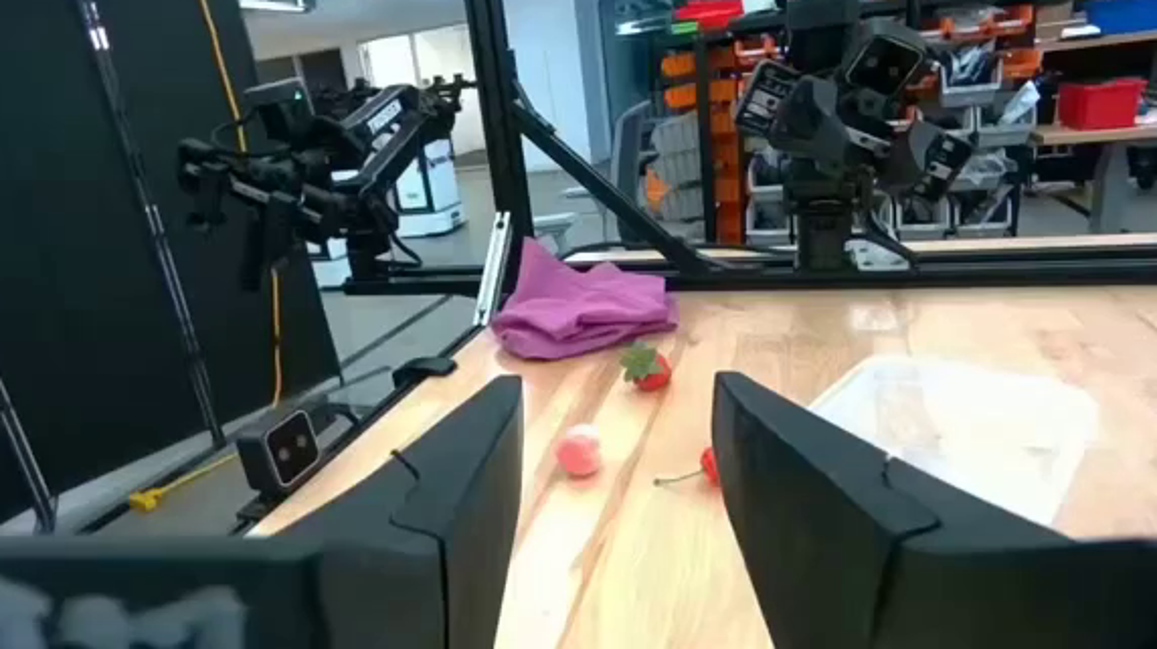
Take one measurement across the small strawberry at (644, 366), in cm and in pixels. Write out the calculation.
True span ≈ 4.3 cm
Endpoints: (624, 353), (668, 383)
Apparent span = √((668 − 624)² + (383 − 353)²) = 53 px
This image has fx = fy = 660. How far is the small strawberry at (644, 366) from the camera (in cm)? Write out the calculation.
Depth = focal length × true span / apparent span = 660 × 4.3 / 53 = 53.5 cm
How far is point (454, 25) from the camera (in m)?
4.511
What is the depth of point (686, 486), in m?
0.412
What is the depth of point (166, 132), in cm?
219.8
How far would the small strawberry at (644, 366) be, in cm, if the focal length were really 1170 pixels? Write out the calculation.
Depth = focal length × true span / apparent span = 1170 × 4.3 / 53 = 94.9 cm
